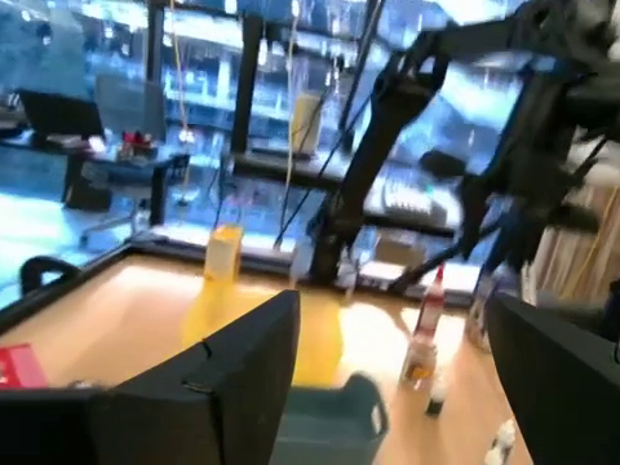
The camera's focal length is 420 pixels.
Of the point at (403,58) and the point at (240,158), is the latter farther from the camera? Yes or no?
yes
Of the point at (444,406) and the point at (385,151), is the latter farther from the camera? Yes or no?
yes
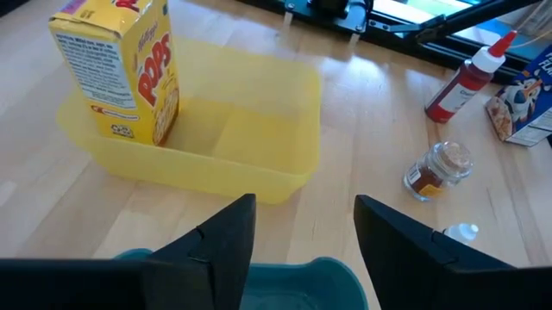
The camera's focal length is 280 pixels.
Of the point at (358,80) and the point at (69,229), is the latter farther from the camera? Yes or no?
no
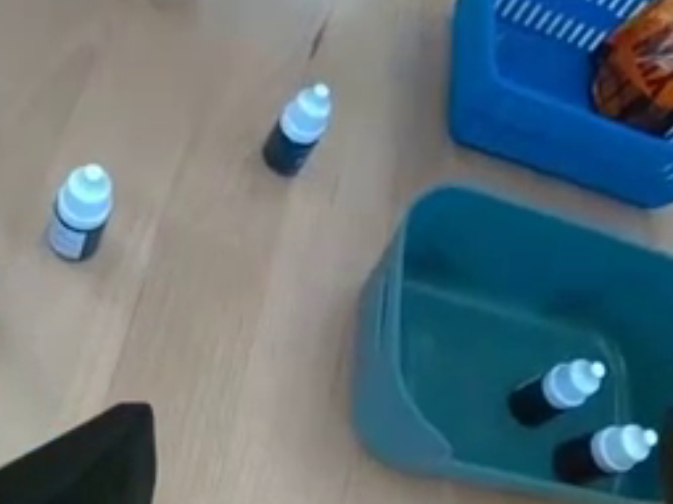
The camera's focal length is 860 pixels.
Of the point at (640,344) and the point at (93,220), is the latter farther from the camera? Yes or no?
no
